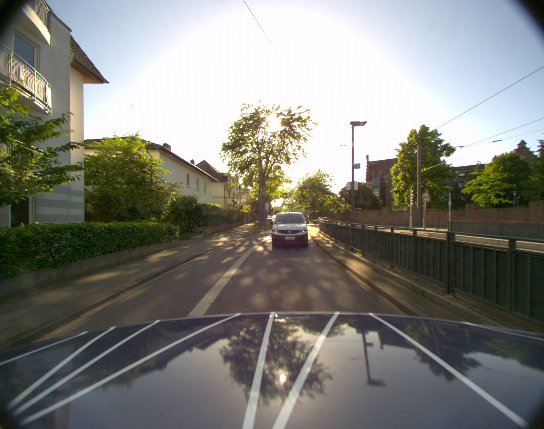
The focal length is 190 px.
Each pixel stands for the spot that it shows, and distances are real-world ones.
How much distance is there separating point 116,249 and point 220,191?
3368 centimetres

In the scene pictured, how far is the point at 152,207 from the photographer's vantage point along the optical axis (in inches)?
530

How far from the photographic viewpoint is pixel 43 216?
7.43 metres

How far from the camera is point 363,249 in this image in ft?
18.0

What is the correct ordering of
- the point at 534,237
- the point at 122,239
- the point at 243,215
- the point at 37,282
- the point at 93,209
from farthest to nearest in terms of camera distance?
the point at 243,215 → the point at 93,209 → the point at 534,237 → the point at 122,239 → the point at 37,282

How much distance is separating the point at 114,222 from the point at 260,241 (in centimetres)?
1075

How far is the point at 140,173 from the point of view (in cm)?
1404

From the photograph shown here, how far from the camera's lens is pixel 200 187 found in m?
25.1

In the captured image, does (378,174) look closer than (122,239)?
No

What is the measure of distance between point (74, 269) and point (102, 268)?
843 mm

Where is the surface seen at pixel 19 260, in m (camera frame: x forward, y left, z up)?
(3.50, 4.65, -0.81)

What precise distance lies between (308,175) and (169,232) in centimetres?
4303

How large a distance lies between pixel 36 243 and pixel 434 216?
31.4 metres

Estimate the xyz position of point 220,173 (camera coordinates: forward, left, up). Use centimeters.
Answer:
(4065, 1130, 921)

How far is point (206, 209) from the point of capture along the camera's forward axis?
13462mm

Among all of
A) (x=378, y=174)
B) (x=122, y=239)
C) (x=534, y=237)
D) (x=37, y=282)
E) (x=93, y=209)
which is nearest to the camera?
(x=37, y=282)

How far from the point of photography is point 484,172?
150 feet

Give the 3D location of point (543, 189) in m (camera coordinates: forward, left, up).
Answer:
(16.97, -24.02, 2.43)

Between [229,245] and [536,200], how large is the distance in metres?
27.0

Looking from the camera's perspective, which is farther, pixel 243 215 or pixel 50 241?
pixel 243 215

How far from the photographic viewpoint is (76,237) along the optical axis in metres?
4.55

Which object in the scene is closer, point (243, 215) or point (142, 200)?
point (142, 200)

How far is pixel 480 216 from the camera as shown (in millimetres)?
19942
